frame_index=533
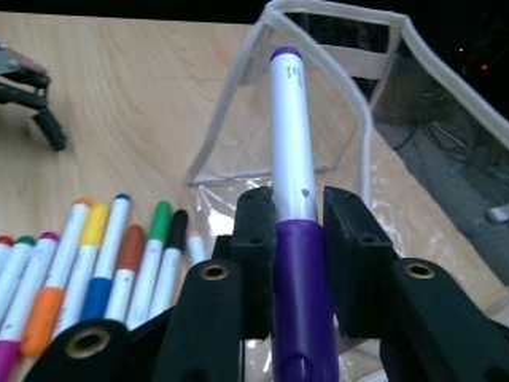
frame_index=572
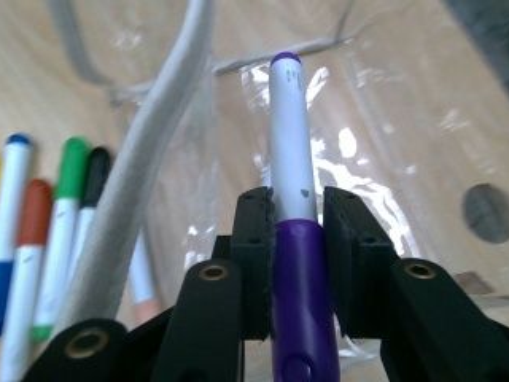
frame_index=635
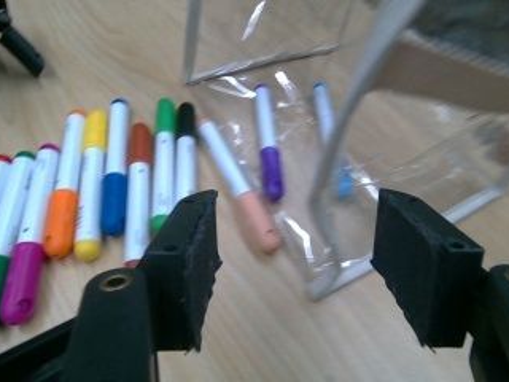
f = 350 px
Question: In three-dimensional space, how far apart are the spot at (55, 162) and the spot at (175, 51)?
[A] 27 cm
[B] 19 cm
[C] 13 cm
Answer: B

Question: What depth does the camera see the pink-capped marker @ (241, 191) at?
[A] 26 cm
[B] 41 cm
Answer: A

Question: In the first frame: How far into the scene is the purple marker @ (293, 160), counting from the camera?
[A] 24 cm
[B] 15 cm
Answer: B

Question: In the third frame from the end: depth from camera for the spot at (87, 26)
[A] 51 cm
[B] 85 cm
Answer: A

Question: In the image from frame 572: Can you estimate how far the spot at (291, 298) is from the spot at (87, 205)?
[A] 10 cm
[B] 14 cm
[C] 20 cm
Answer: C

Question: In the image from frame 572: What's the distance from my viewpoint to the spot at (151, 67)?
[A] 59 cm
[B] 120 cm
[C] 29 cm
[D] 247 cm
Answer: C

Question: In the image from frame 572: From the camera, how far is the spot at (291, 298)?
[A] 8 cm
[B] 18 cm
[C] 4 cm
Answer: A

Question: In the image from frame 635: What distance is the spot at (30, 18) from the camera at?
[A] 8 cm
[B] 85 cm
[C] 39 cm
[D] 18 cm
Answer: C

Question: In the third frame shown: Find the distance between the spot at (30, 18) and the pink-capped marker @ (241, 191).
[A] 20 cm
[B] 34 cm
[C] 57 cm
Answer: B

